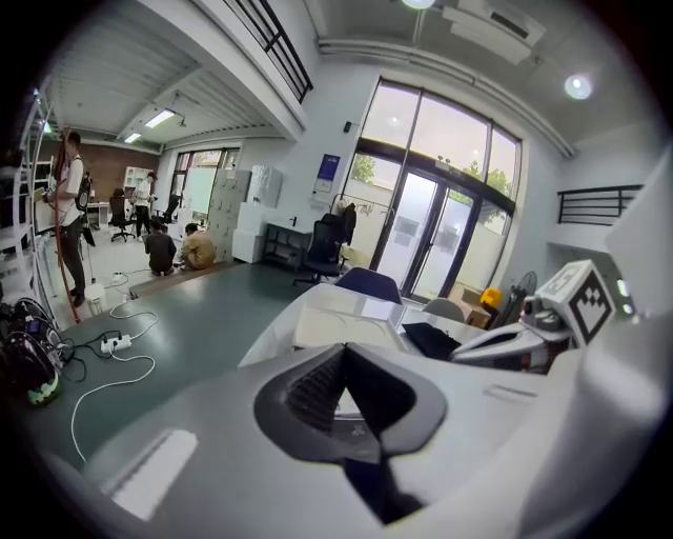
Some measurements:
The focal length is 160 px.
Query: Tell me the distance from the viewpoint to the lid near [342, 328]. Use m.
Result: about 0.35 m
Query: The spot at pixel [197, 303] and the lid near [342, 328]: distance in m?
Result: about 1.74 m
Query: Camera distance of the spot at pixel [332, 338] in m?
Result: about 0.30 m
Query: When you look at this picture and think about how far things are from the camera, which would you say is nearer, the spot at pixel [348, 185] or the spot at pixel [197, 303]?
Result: the spot at pixel [197, 303]
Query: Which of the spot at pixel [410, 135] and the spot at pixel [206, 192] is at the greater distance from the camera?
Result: the spot at pixel [206, 192]
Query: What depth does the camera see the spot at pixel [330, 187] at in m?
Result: about 2.52 m
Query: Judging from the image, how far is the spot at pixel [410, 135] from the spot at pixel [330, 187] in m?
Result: about 1.88 m
